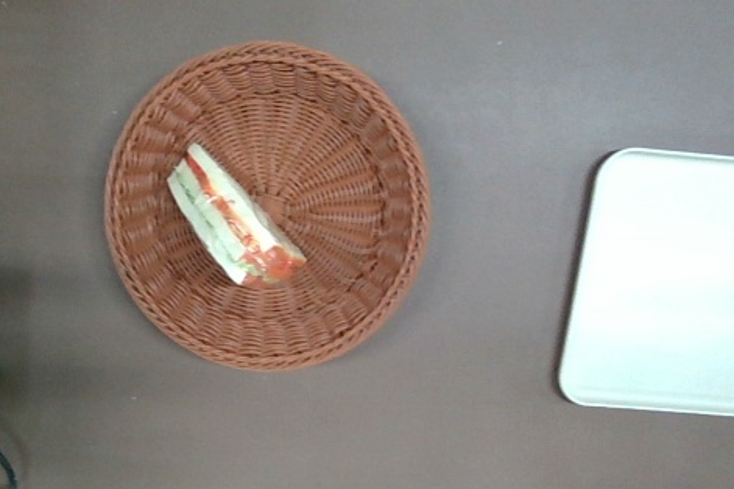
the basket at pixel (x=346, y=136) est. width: 295mm
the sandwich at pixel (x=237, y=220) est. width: 56mm
